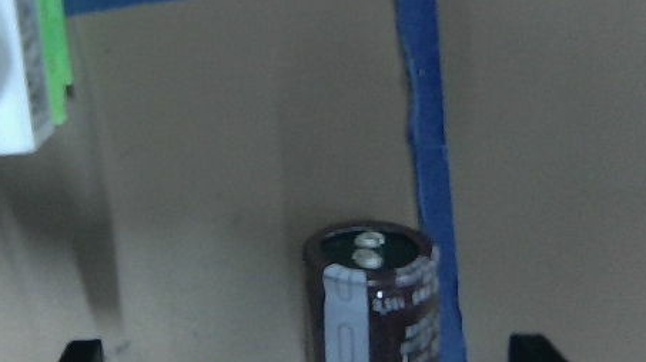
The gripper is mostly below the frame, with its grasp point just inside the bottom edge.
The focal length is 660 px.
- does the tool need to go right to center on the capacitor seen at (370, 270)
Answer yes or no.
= yes
